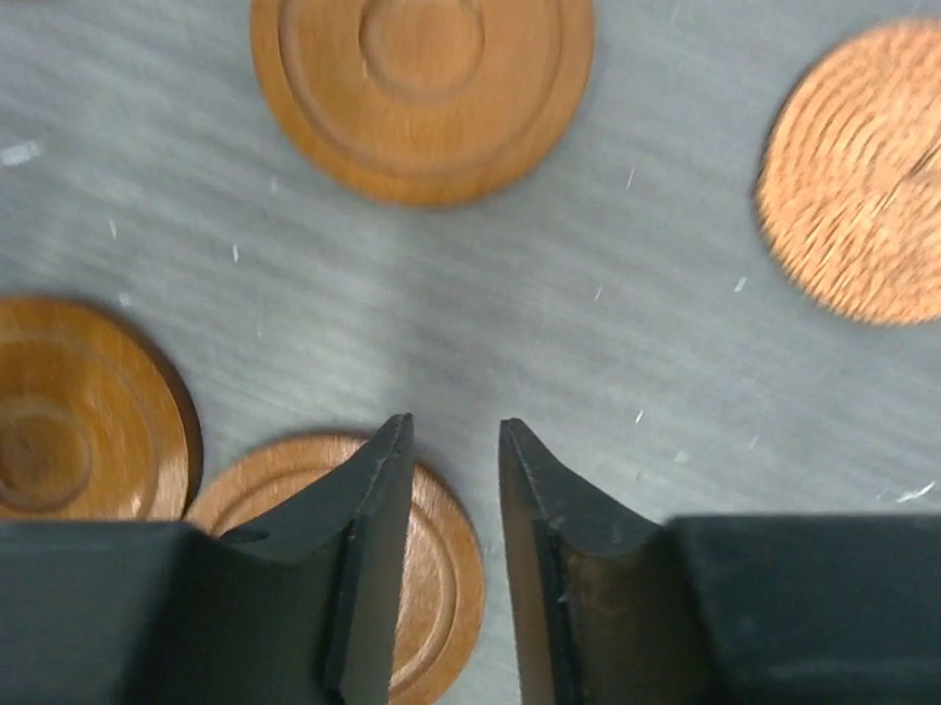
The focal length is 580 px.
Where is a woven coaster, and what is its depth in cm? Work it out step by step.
Position in the image: (847, 197)
Endpoints: (848, 43), (848, 316)
Size in pixels = 316 - 43 = 273 px
True size ≈ 9.0 cm
Distance = focal length × true size / size in pixels = 580 × 9.0 / 273 = 19.1 cm
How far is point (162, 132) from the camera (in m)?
0.19
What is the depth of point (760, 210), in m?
0.19
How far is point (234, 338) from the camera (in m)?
0.20
